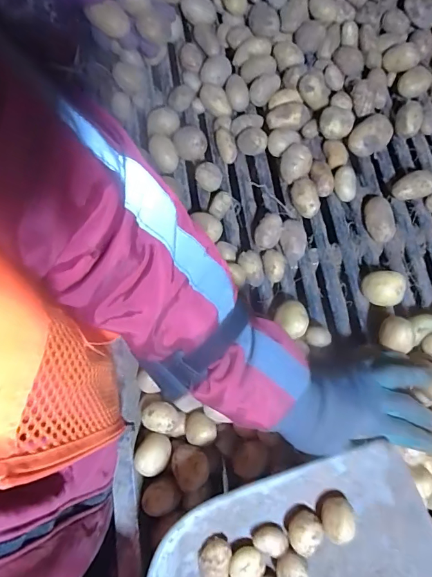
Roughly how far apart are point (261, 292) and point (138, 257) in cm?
27.8

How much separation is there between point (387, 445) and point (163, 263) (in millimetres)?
263

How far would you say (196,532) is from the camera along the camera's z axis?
35.4cm

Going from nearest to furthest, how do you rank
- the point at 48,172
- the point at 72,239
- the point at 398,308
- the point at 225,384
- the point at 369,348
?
the point at 48,172 < the point at 72,239 < the point at 225,384 < the point at 369,348 < the point at 398,308

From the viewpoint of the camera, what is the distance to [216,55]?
25.90 inches

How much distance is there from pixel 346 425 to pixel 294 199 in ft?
1.04

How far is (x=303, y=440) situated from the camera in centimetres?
37.0

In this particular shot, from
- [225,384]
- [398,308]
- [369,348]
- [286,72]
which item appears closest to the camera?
[225,384]

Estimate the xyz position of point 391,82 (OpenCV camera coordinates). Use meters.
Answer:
(0.291, -0.336, 0.630)

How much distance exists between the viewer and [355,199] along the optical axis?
561mm

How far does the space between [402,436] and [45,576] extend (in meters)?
0.30

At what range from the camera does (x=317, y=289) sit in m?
0.53

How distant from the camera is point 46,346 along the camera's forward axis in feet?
0.79

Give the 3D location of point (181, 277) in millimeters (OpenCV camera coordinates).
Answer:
(-22, -7, 304)

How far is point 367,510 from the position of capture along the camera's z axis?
34.2 cm

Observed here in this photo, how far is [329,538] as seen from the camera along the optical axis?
0.33 metres

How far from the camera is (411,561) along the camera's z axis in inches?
12.40

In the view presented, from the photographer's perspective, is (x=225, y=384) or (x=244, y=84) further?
(x=244, y=84)

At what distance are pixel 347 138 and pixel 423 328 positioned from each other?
0.989 feet

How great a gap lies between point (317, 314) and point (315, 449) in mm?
200

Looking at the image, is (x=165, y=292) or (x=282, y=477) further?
(x=282, y=477)

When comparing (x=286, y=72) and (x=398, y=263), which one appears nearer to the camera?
(x=398, y=263)

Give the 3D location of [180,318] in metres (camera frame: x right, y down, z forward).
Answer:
(-0.024, 0.024, 0.317)
